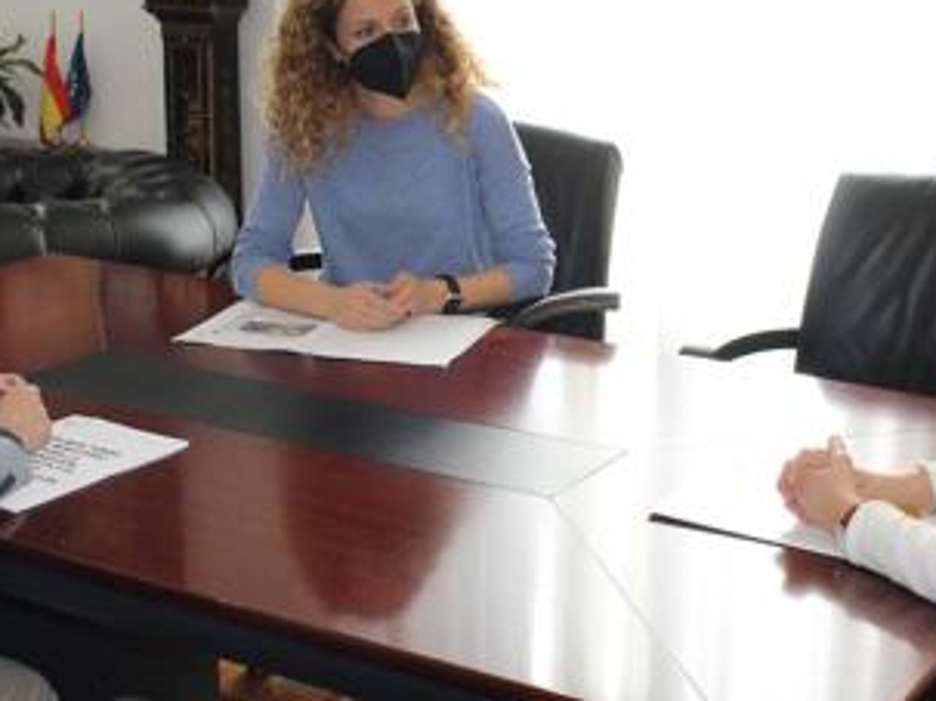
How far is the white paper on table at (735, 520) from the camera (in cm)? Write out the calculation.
Opposite edges: (647, 514), (843, 551)
Actual size ≈ 21.7 cm
Size in pixels = √((843 − 647)² + (551 − 514)²) = 199 px
Focal length ≈ 1740 px
Distance from the camera = focal length × actual size ÷ size in pixels = 1740 × 21.7 ÷ 199 = 189.7 cm
